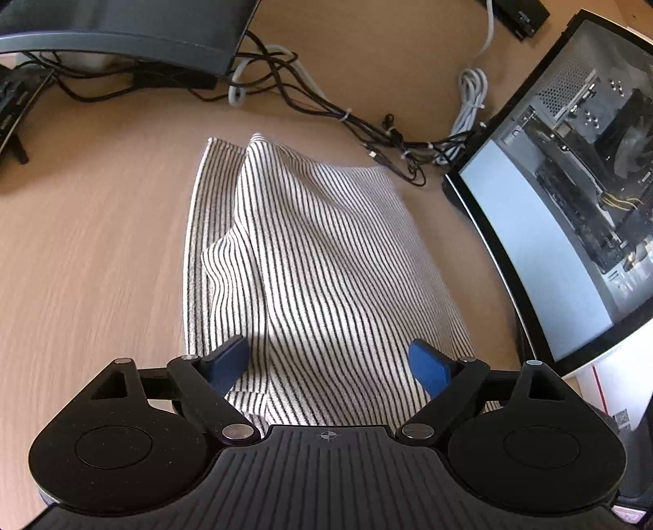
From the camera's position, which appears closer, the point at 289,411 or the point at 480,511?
the point at 480,511

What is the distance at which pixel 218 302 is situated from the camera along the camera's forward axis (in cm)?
15.8

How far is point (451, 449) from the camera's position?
53 mm

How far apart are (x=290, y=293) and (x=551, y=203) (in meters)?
0.382

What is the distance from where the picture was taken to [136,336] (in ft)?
0.449

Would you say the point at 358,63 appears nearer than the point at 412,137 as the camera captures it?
Yes

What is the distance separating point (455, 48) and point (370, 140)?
20.2 cm

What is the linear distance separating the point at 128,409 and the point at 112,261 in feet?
0.408

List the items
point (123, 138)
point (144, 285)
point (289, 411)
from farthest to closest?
point (123, 138)
point (144, 285)
point (289, 411)

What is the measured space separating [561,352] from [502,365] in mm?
75

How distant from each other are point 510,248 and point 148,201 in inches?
15.55

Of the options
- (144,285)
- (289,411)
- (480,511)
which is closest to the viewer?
(480,511)

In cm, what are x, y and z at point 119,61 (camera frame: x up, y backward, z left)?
(25.1, -24.6, 24.2)

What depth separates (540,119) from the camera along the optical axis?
1.103 ft

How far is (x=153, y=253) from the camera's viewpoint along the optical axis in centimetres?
17.0

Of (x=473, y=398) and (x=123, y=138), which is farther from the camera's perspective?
(x=123, y=138)

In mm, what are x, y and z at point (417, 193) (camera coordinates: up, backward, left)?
(106, -398, -130)

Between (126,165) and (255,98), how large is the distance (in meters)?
0.219

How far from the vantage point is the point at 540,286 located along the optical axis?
0.975 ft

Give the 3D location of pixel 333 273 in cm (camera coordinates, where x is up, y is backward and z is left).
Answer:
(-0.1, -17.4, -0.7)

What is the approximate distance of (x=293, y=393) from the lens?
12.7 centimetres

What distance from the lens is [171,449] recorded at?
52mm

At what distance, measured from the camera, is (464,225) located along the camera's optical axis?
41.5 cm
